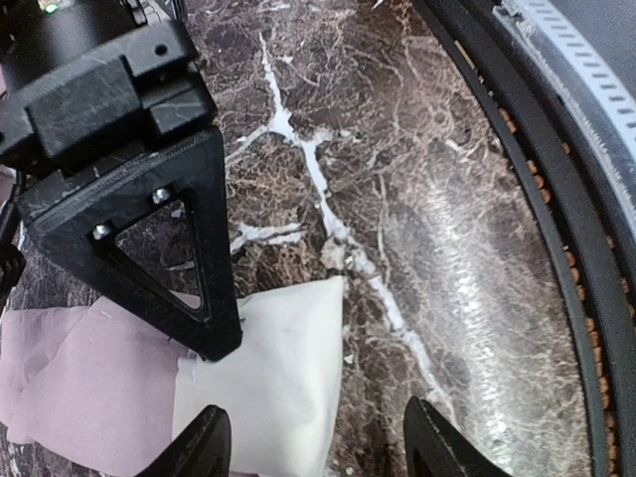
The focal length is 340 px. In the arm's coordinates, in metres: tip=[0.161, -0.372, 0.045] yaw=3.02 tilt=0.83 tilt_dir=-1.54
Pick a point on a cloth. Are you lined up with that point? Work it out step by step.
Cloth: pixel (89, 375)
Where the gripper would land if it went straight down: (327, 413)
Error right in the picture ≈ -0.128 m
Error up in the picture ≈ 0.007 m
Picture right, in the arm's axes = (cos(yaw), sin(yaw)) = (cos(3.02), sin(3.02)) = (-0.993, 0.121)
Picture up, in the arm's axes = (-sin(yaw), cos(yaw)) = (-0.121, -0.993)
Move = error right × picture right + error up × picture up = -0.128 × (-0.993, 0.121) + 0.007 × (-0.121, -0.993) = (0.126, -0.022) m
Target = tip + move = (0.161, -0.372) + (0.126, -0.022) = (0.287, -0.394) m
Length of the move = √(0.126² + (-0.022)²) = 0.128 m
Lined up (within 0.02 m)? 0.128 ≥ 0.02, so no
